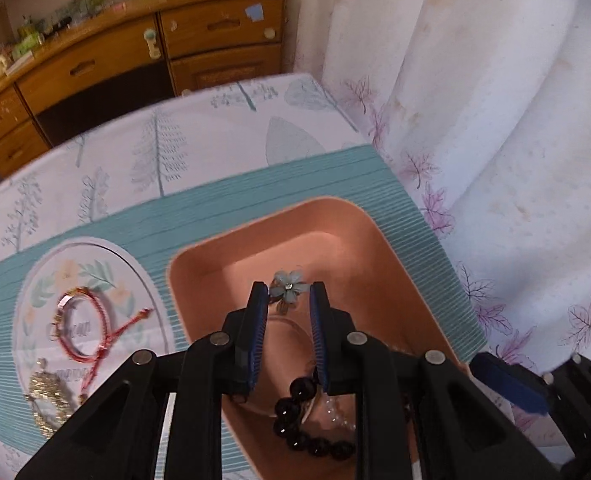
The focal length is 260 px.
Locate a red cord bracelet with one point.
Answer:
(86, 324)

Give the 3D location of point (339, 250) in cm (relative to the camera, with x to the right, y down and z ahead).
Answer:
(3.4, 0.9, 19.9)

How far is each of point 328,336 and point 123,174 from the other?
24.7 centimetres

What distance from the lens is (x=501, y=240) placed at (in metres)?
0.23

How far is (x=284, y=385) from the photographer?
15.4 centimetres

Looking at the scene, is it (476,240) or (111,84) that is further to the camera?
(111,84)

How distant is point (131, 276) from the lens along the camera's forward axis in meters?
0.17

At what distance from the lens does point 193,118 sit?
10.10 inches

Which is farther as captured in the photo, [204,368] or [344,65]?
[344,65]

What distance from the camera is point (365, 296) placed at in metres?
0.18

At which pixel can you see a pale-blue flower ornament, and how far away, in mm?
[289, 287], 134 mm

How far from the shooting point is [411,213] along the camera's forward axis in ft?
0.73

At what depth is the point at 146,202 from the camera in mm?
204

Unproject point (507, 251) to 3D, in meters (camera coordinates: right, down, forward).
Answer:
(0.252, 0.020, 0.231)

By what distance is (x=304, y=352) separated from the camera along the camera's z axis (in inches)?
6.48

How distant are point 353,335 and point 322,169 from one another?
0.18 m

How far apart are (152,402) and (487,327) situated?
0.46 metres

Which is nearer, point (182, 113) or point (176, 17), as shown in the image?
point (182, 113)

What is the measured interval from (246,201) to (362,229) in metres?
0.10
